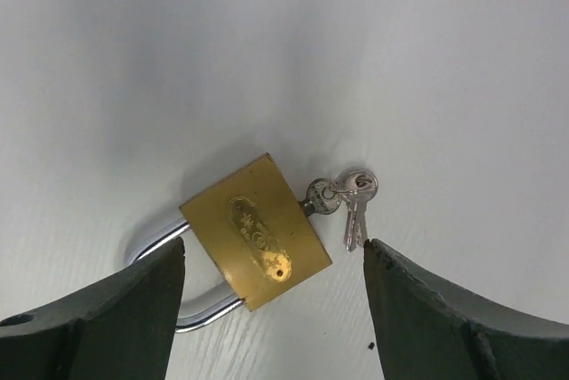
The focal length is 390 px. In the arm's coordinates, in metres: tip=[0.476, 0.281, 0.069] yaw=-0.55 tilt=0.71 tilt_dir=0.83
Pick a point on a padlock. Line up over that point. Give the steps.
Padlock: at (246, 218)
Going straight down, the gripper lands at: (260, 222)
Offset right in the picture ≈ -0.007 m
Offset up in the picture ≈ 0.002 m
Picture right, in the arm's axes = (cos(yaw), sin(yaw)) = (cos(-0.55), sin(-0.55)) = (0.853, -0.523)
Picture up, in the arm's axes = (-sin(yaw), cos(yaw)) = (0.523, 0.853)
Move = offset right × picture right + offset up × picture up = -0.007 × (0.853, -0.523) + 0.002 × (0.523, 0.853) = (-0.005, 0.005) m
New position = tip + move = (0.476, 0.281) + (-0.005, 0.005) = (0.471, 0.286) m
Distance to move = √((-0.005)² + 0.005²) = 0.007 m
Lined up before moving (within 0.02 m)? 0.007 < 0.02, so yes
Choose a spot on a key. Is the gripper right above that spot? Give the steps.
Key: at (357, 182)
Going straight down, the gripper lands at: (260, 222)
Offset right in the picture ≈ 0.054 m
Offset up in the picture ≈ 0.015 m
Picture right, in the arm's axes = (cos(yaw), sin(yaw)) = (cos(-0.55), sin(-0.55)) = (0.853, -0.523)
Picture up, in the arm's axes = (-sin(yaw), cos(yaw)) = (0.523, 0.853)
Move = offset right × picture right + offset up × picture up = 0.054 × (0.853, -0.523) + 0.015 × (0.523, 0.853) = (0.054, -0.015) m
New position = tip + move = (0.476, 0.281) + (0.054, -0.015) = (0.530, 0.266) m
Distance to move = √(0.054² + (-0.015)²) = 0.056 m
Lined up (within 0.02 m)? 0.056 ≥ 0.02, so no
